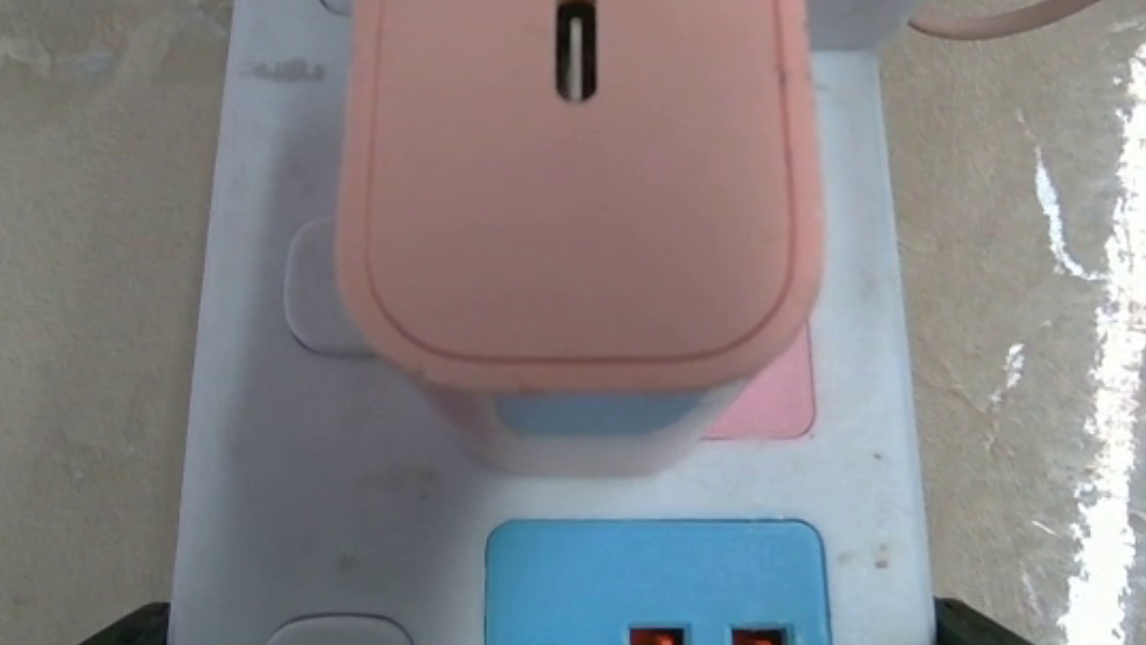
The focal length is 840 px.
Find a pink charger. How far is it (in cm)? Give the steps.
Position in the image: (577, 244)
Edges: (344, 159), (816, 159)
Span in pixels = 816 - 344 = 472 px
Physical span ≈ 2.9 cm
Distance from the camera = focal length * physical span / span in pixels = 840 * 2.9 / 472 = 5.2 cm
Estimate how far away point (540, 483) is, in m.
0.08
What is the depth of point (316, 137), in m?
0.09
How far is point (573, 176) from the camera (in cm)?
5.1
